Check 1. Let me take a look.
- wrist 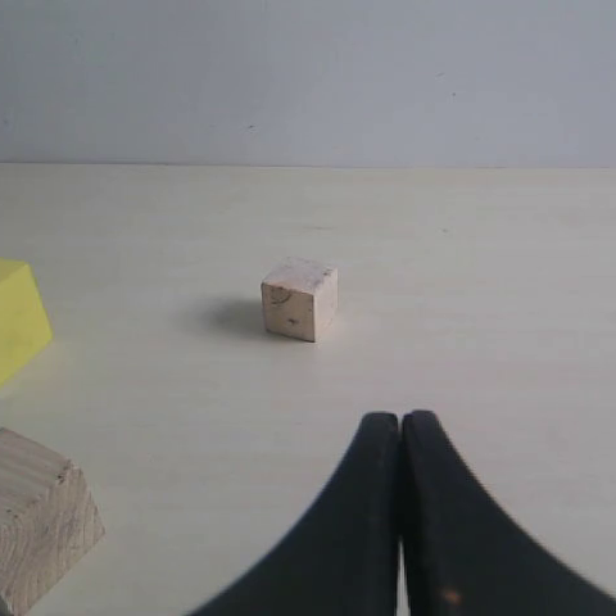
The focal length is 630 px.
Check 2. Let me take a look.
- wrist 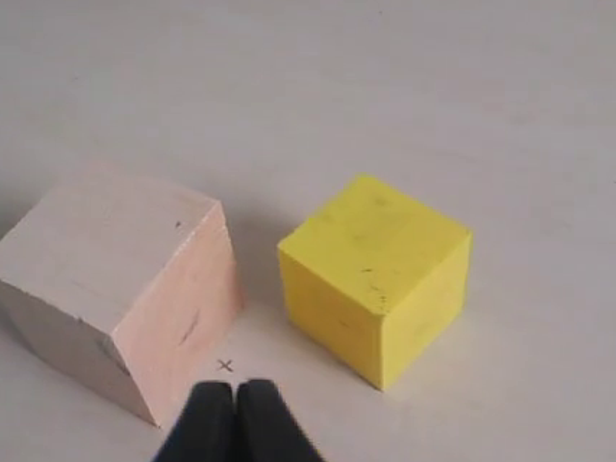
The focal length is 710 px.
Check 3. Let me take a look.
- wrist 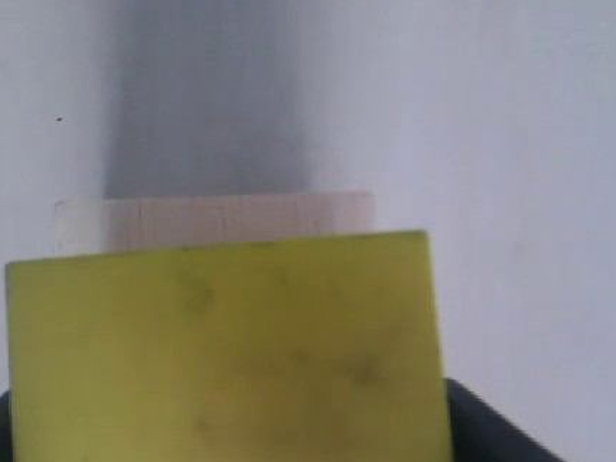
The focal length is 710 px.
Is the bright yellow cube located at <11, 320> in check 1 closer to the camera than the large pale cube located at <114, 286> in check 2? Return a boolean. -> False
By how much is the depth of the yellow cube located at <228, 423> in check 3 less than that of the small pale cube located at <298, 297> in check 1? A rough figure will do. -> 32 cm.
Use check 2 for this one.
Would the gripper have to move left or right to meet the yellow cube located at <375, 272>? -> Right.
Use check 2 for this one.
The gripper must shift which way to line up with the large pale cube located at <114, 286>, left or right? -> Left.
